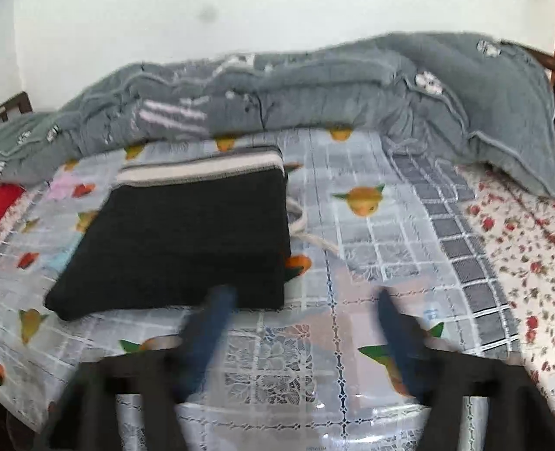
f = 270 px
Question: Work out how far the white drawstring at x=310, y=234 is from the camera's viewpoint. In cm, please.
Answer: 34.2 cm

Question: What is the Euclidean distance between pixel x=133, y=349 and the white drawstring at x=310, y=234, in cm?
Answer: 25.5 cm

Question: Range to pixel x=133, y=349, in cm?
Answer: 23.3 cm

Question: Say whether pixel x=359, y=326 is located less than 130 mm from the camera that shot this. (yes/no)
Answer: no

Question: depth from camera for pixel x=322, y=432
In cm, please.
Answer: 17.0 cm

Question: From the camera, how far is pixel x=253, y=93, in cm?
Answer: 50.6 cm

